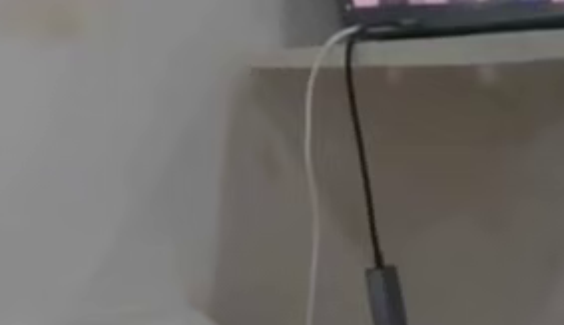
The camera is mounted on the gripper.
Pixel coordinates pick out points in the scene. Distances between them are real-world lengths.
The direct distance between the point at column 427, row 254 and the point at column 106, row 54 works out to 45.7 centimeters.
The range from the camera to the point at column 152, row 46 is 65.3 centimeters.
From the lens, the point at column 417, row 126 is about 80.0 centimeters away.
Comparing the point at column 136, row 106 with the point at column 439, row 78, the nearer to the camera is the point at column 136, row 106.
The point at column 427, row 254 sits 83.0 centimeters from the camera.
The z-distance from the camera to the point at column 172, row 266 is 68.5 centimeters.
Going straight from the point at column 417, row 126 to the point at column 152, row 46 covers 33.2 centimeters.
